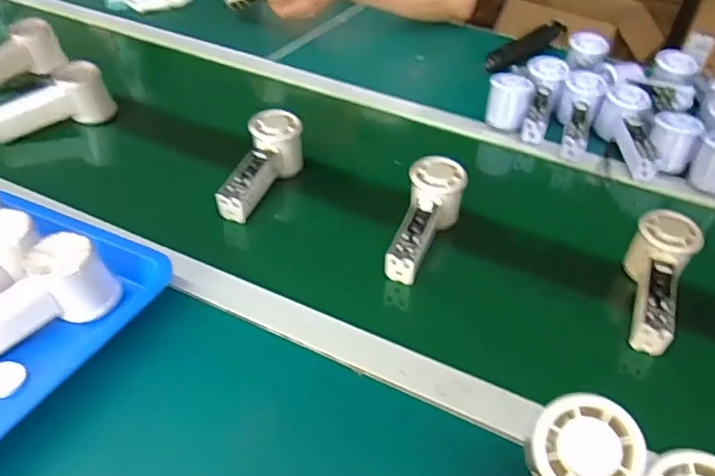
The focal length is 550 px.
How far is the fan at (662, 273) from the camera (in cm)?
53.3
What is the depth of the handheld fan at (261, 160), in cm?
63.4
